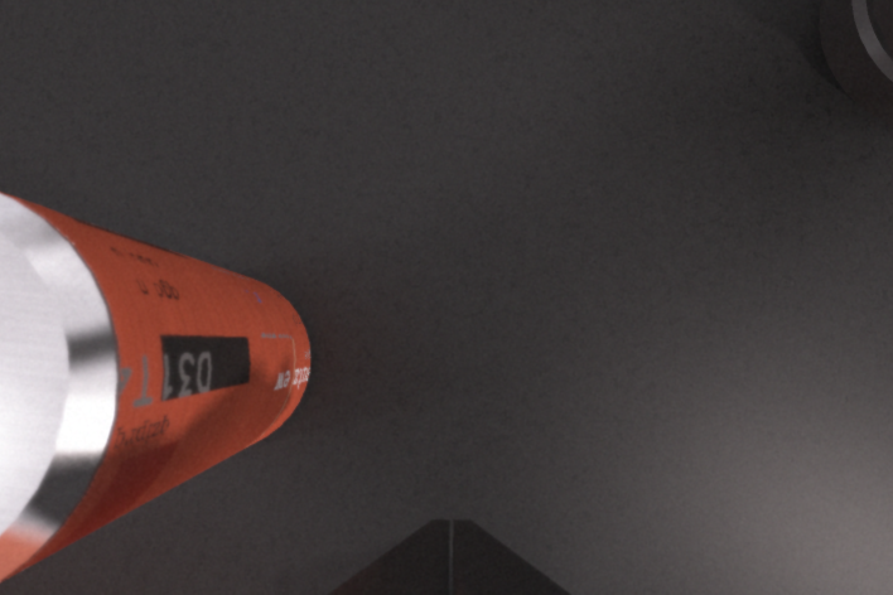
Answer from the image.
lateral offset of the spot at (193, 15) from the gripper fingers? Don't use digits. left: four inches
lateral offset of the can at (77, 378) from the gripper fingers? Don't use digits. left: two inches
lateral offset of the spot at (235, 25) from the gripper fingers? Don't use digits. left: four inches
